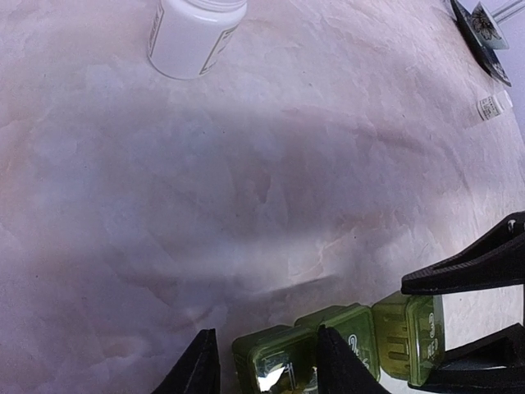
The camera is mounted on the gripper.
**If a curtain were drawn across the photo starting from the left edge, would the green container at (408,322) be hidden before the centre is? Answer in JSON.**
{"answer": "no"}

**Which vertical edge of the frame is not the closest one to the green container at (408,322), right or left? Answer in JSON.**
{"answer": "left"}

